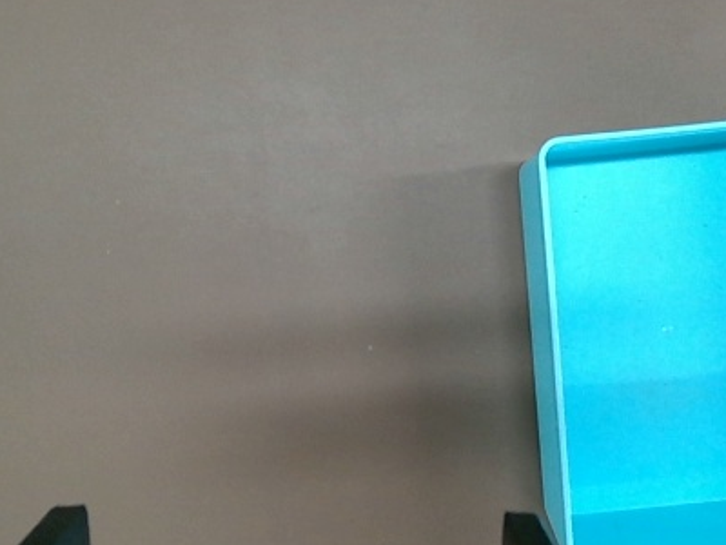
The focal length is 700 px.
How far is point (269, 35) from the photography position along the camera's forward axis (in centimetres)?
56.3

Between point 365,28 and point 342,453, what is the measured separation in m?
0.35

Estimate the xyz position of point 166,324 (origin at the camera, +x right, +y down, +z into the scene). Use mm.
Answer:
(-164, 43, 580)

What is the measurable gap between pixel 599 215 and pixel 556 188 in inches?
1.67

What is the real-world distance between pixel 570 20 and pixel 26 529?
0.62 metres

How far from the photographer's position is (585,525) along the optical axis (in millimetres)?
583

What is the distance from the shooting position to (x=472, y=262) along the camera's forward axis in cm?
57.9

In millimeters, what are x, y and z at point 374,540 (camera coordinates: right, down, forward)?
(10, 228, 596)

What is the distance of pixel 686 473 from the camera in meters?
0.59

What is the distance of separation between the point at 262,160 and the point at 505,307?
0.764 feet

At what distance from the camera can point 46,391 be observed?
0.58m

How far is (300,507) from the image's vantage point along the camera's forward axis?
0.59 metres

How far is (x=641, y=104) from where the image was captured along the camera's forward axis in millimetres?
571

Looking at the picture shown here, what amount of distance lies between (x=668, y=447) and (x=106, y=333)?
48.1 cm

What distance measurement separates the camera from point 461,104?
0.57m

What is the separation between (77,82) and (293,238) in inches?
8.53

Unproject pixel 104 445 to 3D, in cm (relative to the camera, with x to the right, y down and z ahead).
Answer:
(-21.9, 14.7, 58.7)

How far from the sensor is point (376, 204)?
0.57m
